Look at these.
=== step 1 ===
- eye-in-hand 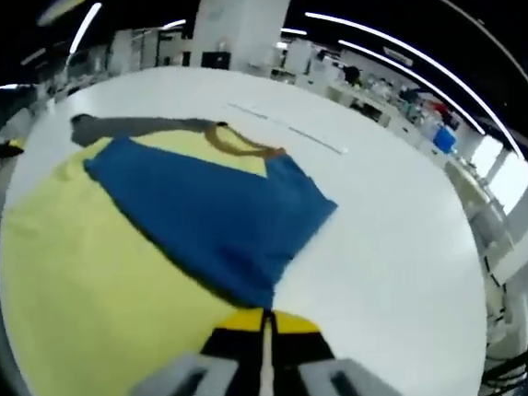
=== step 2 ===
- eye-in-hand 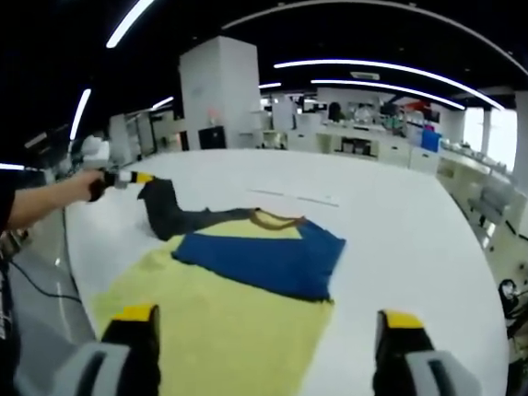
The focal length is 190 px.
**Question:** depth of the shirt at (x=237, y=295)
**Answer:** The camera is 26 centimetres from the shirt at (x=237, y=295).

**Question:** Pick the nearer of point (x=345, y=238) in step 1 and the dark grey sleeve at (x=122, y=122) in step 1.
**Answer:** Point (x=345, y=238) in step 1 is closer to the camera.

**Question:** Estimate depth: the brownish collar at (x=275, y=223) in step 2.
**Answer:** Approximately 43 centimetres.

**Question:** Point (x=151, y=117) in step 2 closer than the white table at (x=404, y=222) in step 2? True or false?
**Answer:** False

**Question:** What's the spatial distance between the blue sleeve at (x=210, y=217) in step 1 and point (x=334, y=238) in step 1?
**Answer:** approx 12 centimetres

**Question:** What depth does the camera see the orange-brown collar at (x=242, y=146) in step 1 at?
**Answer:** It's 27 centimetres away.

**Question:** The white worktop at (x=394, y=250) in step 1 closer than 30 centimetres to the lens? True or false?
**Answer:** True

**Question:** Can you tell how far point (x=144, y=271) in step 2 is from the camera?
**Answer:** It's about 31 centimetres away.

